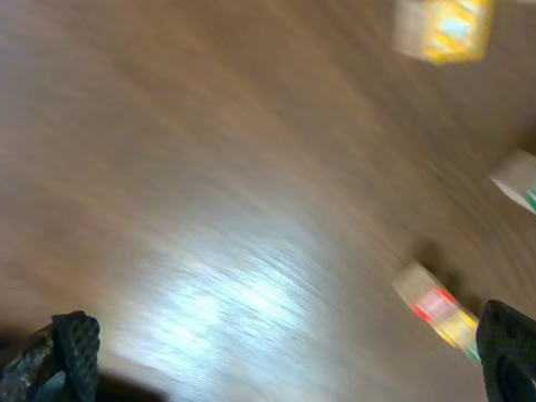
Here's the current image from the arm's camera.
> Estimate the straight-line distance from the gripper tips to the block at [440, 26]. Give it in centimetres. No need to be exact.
18 cm.
